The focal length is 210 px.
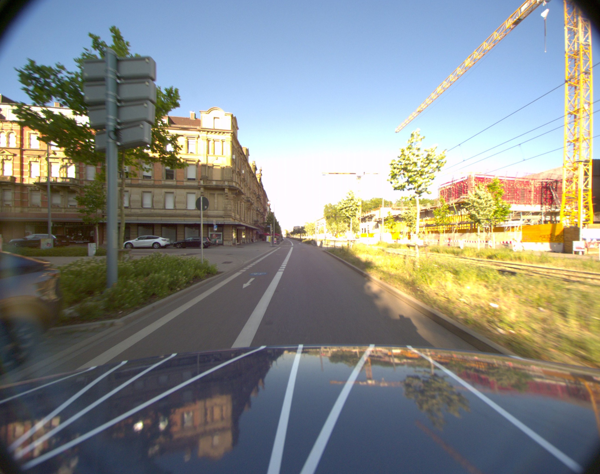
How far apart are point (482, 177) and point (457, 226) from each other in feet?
28.8

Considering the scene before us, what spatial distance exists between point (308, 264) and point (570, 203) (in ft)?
163

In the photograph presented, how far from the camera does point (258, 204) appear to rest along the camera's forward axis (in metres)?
63.6

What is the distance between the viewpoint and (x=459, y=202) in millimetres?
35798

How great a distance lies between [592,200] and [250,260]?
204 ft

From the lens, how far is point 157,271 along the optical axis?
258 inches

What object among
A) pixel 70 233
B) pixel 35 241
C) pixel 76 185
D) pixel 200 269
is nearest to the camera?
pixel 200 269

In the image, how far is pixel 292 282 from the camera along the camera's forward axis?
760cm

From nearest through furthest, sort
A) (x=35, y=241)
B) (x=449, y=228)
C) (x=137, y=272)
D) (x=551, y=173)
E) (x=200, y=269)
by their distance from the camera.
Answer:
(x=137, y=272)
(x=200, y=269)
(x=35, y=241)
(x=449, y=228)
(x=551, y=173)

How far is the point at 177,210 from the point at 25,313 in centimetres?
3019

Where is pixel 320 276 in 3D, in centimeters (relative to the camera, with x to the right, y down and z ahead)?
(79, 149, 854)

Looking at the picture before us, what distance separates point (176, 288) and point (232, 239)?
83.9 feet

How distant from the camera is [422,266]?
23.3 feet

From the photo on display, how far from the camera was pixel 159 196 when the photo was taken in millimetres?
28724

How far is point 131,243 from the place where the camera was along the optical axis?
24.2m

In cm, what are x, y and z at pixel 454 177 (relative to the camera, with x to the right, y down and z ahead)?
(2790, -1129, 3827)

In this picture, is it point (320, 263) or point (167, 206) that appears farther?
point (167, 206)

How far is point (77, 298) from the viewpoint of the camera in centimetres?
475

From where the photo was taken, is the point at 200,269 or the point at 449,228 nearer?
the point at 200,269

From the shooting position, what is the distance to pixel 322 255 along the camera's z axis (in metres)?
17.2

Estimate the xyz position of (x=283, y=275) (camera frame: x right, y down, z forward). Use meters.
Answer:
(-0.73, 1.51, 8.86)

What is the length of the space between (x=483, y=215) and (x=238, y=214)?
3130 centimetres

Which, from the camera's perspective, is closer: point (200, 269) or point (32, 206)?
point (200, 269)
